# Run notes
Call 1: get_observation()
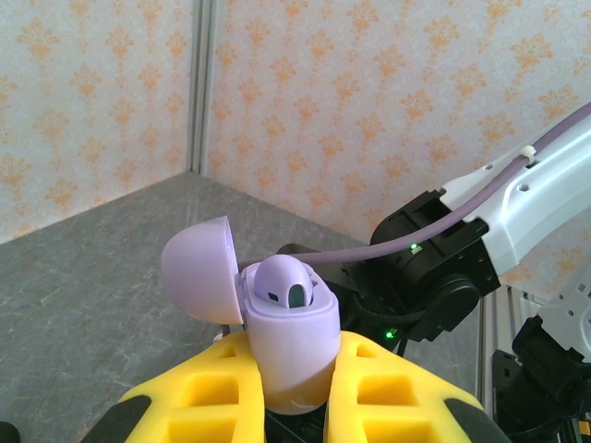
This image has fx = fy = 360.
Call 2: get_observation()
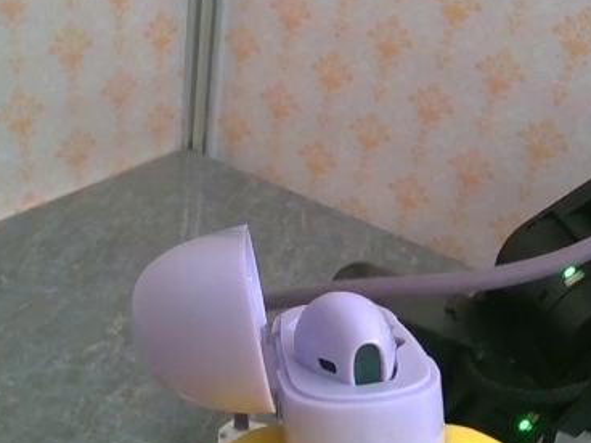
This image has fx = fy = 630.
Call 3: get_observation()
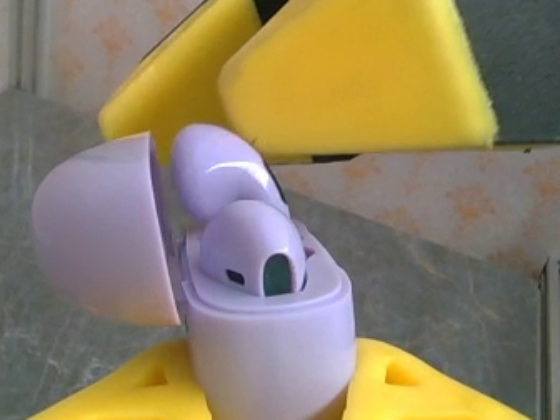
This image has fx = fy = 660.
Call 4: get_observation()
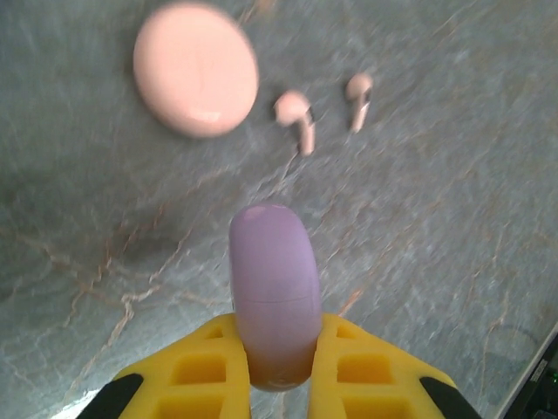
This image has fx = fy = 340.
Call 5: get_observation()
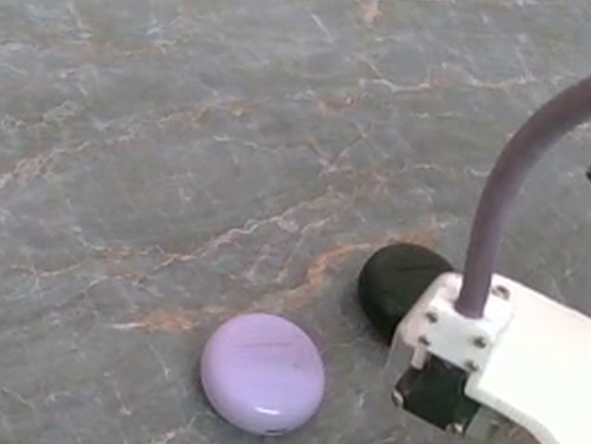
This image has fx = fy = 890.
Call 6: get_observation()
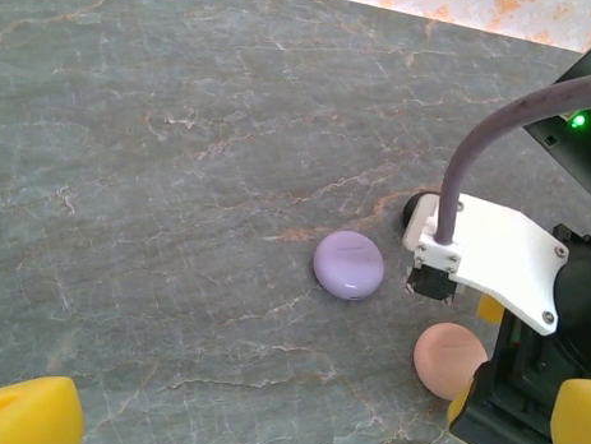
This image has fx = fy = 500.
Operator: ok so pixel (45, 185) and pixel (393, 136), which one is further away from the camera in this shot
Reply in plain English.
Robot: Pixel (393, 136) is the farther one.
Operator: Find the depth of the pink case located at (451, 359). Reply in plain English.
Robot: About 0.323 metres.
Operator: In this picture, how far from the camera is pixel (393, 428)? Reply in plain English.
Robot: It's 0.304 metres away.
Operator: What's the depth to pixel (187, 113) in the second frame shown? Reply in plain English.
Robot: Close to 0.942 metres.
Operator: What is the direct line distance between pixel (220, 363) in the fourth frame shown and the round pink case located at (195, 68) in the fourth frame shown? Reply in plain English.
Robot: They're about 0.101 metres apart.
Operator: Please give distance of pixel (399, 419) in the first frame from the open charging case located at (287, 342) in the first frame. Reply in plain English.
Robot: 0.023 metres
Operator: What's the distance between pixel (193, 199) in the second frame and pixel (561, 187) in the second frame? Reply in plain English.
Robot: About 0.446 metres, straight-line.
